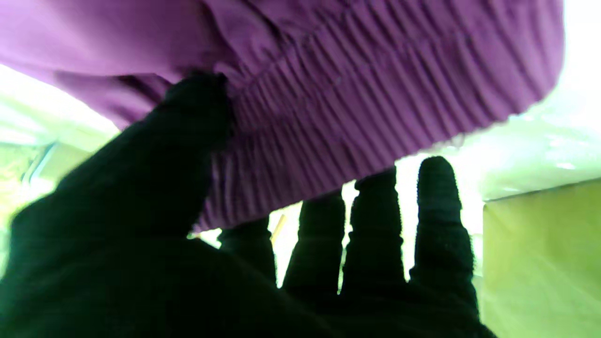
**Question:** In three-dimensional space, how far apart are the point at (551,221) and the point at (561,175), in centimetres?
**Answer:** approximately 2.4 centimetres

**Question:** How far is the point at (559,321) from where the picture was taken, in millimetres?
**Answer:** approximately 109 millimetres

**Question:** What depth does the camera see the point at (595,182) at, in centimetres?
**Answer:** approximately 11.3 centimetres

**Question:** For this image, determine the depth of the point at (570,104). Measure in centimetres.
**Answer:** approximately 8.6 centimetres

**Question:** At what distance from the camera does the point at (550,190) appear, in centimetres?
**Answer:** approximately 13.0 centimetres

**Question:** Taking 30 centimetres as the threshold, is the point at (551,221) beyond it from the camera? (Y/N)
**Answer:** N

